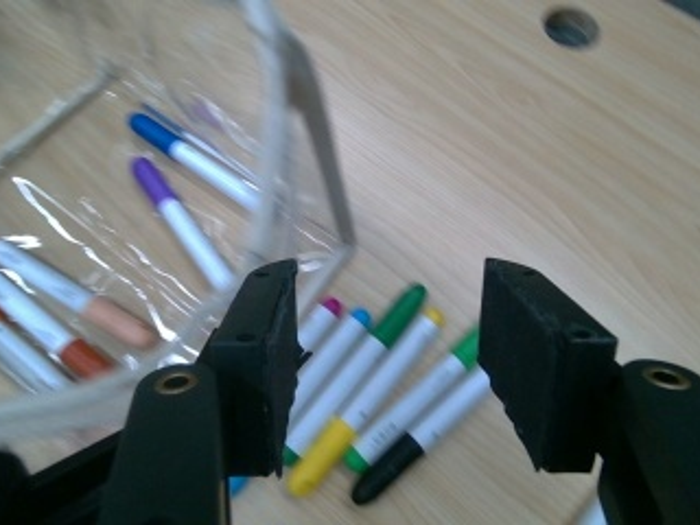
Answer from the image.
Query: Depth reading at the point at (436, 187)? No need to be exact.
Result: 347 mm
Query: I want to know how far the point at (106, 248) is from the camera. No need to be exact.
Result: 319 mm
Query: Depth of the point at (257, 147) from the viewer? No need to be exact.
Result: 353 mm
Query: Which is farther out, the point at (631, 44) or the point at (379, 337)?
Result: The point at (631, 44)
Query: Let me know the depth of the point at (462, 125). No need to be exact.
Result: 367 mm
